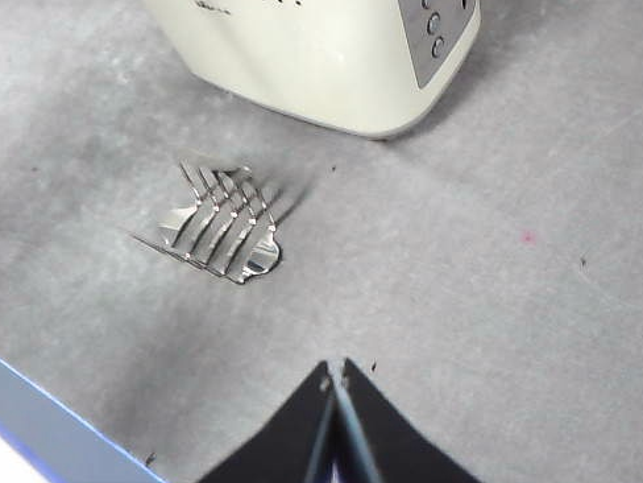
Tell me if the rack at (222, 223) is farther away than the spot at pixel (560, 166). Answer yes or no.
yes
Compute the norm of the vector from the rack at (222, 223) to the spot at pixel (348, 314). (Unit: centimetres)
approx. 13.5 centimeters
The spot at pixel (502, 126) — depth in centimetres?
approx. 43.6 centimeters
